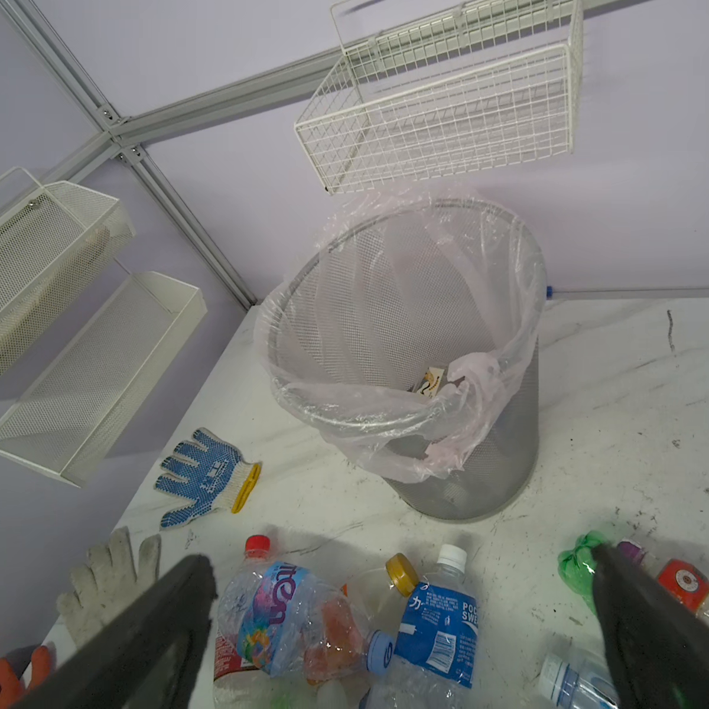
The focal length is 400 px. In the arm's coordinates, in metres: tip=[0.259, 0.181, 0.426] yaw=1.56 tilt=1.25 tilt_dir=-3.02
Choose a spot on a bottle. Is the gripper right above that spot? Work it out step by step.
Bottle: pixel (432, 663)
Where the gripper would land: (545, 699)
Error right in the image ≈ -0.093 m
Error up in the image ≈ 0.025 m
Image right, in the arm's axes = (cos(yaw), sin(yaw)) = (cos(1.56), sin(1.56)) = (0.011, 1.000)
Image up, in the arm's axes = (-sin(yaw), cos(yaw)) = (-1.000, 0.011)
Move = error right · image right + error up · image up = -0.093 · (0.011, 1.000) + 0.025 · (-1.000, 0.011) = (-0.026, -0.093) m
New position = tip + move = (0.259, 0.181) + (-0.026, -0.093) = (0.233, 0.088) m
Length of the move = √((-0.026)² + (-0.093)²) = 0.097 m
Lined up (within 0.02 m)? 0.097 ≥ 0.02, so no
